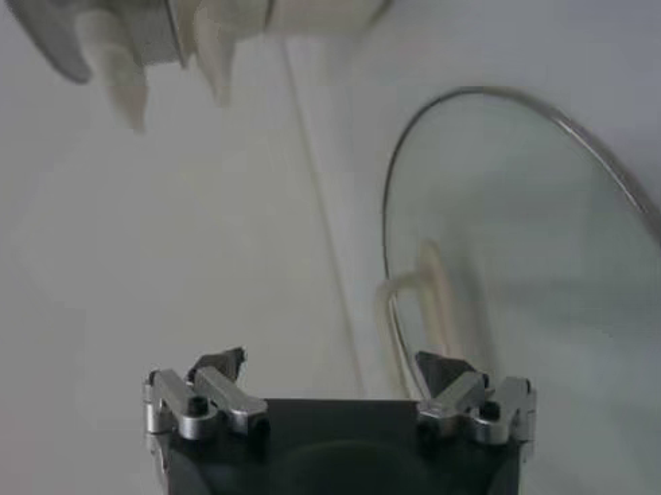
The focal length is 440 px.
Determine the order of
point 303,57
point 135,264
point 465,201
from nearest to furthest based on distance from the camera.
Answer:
point 465,201 < point 303,57 < point 135,264

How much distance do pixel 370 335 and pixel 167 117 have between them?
382 mm

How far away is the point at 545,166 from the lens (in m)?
0.22

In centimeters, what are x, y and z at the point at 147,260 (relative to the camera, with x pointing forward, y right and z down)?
(56.6, -23.9, 1.7)

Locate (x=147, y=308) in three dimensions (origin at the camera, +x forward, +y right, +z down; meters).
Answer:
(0.567, -0.239, 0.080)

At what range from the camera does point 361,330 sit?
0.57m

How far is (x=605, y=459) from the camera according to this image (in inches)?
9.08

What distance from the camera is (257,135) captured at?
23.43 inches

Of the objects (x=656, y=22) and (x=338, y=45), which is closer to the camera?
(x=656, y=22)

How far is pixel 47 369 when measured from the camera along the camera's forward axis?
1.779ft

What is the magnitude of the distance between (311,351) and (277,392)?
71 mm

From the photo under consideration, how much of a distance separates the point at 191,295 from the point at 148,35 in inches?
15.28

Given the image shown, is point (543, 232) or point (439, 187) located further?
point (439, 187)

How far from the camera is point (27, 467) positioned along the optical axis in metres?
0.54

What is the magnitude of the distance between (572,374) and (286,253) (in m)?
0.42

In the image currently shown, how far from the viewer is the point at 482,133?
0.26 m

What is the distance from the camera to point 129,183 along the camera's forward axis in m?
0.56

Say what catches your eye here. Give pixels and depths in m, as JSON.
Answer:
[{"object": "cover", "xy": [555, 283], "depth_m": 0.233}]
